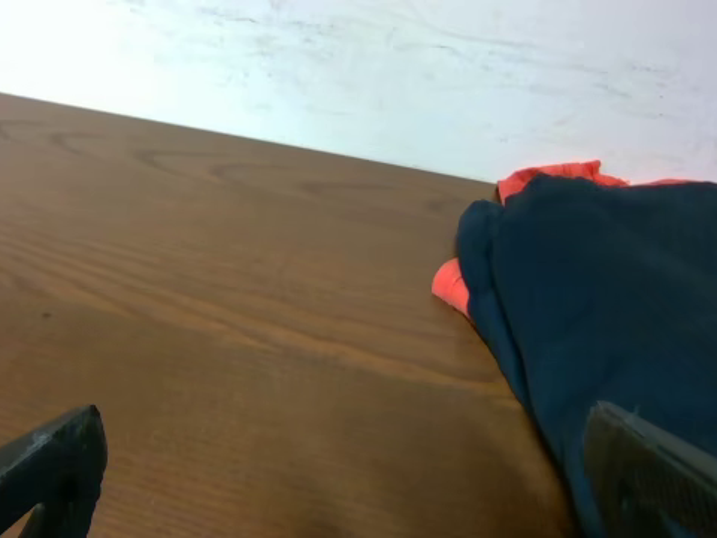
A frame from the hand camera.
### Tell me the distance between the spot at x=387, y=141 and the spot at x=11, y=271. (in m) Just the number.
0.40

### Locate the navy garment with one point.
x=657, y=313

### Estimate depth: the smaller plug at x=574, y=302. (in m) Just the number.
can't see any smaller plug

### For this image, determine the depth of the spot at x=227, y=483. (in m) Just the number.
0.24

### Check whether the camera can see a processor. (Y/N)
N

